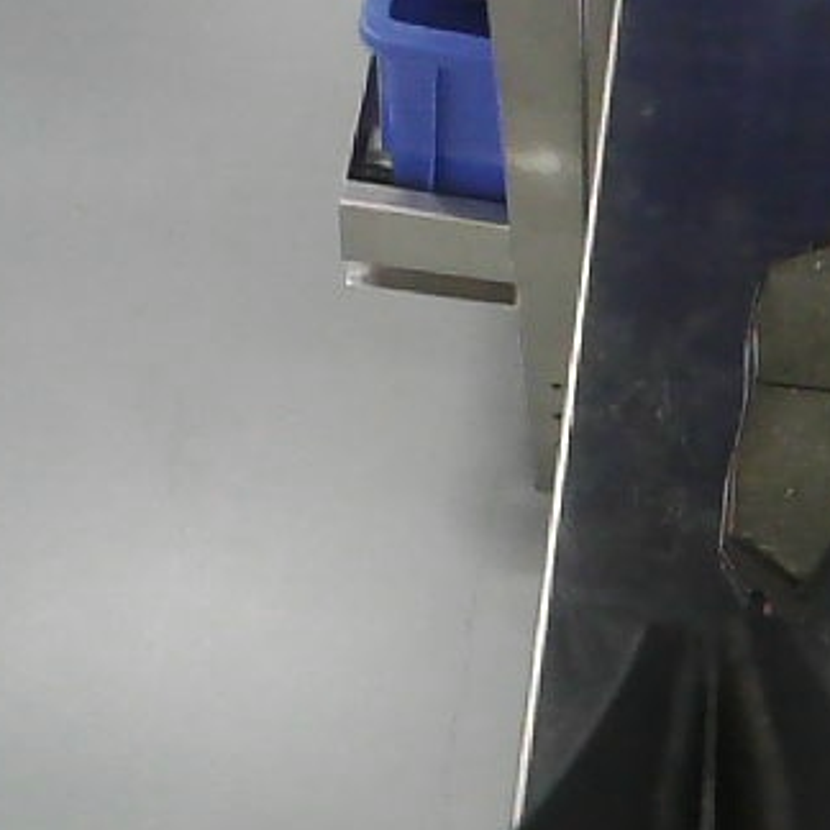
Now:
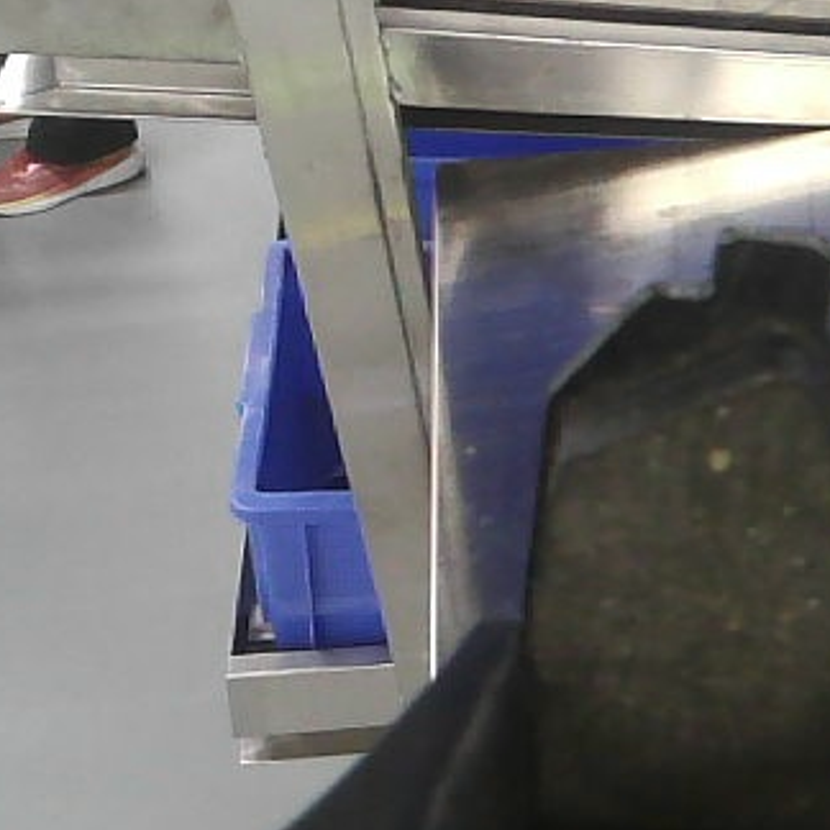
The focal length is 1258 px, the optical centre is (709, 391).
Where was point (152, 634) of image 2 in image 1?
[272, 106]
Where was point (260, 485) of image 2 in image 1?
[393, 10]
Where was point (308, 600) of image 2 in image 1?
[432, 142]
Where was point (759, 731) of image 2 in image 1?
moved
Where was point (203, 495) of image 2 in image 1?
out of view
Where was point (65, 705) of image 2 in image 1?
[183, 162]
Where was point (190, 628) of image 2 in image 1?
[310, 110]
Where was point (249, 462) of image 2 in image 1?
out of view
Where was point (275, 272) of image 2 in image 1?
out of view
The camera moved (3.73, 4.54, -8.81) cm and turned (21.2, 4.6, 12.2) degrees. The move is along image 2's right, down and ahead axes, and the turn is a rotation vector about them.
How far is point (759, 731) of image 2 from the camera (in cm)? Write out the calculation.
In image 1: it moved, so can't triangulate
Estimated depth ≈ 11.2 cm
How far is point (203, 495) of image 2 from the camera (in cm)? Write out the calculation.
In image 1: out of view, so can't triangulate
Estimated depth ≈ 165.0 cm
